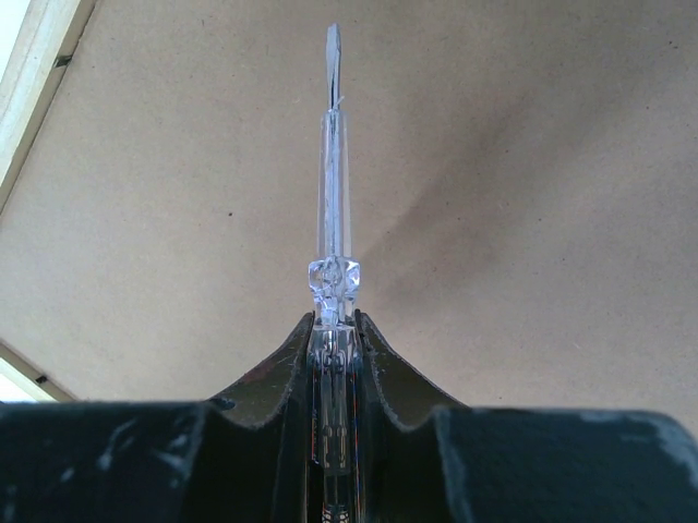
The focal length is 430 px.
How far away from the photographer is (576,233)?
0.483ft

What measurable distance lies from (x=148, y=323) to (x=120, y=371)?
0.05 metres

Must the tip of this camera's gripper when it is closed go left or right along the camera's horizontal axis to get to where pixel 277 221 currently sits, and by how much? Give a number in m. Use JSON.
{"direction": "left", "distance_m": 0.025}

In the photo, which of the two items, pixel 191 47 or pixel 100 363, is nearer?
pixel 191 47

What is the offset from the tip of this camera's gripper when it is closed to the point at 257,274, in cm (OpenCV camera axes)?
(-3.6, -1.6, 3.9)

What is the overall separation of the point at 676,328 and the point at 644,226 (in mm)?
43

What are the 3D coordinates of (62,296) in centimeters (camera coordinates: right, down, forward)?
(-15.2, 1.7, 22.4)

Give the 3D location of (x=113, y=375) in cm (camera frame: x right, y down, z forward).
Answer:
(-13.6, 6.4, 24.5)

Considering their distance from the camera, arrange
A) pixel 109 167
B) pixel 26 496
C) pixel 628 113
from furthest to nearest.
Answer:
pixel 109 167
pixel 628 113
pixel 26 496

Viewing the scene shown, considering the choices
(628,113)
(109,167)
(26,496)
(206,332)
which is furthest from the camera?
(206,332)

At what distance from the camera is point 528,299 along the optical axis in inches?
6.39

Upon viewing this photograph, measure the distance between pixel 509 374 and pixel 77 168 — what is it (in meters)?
0.21

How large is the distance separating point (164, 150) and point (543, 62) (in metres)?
0.14

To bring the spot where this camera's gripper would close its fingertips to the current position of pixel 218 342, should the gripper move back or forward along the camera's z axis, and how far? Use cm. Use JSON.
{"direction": "forward", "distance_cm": 6.3}

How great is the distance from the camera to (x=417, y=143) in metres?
0.15

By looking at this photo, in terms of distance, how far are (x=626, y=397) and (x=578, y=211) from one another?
83 mm

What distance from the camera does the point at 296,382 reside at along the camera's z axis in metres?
0.09

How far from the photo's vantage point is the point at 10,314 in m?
0.24

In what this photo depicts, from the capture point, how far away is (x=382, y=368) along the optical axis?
0.09 meters

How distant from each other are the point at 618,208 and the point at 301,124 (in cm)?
11.2

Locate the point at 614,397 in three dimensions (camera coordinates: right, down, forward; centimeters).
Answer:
(10.8, 5.4, 17.1)

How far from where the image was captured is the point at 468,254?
0.526ft

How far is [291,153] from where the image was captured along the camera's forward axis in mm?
159

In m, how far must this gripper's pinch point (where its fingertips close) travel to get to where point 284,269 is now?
0.05

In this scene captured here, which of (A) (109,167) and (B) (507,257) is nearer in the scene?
(B) (507,257)

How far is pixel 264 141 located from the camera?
0.524ft

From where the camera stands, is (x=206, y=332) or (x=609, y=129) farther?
(x=206, y=332)
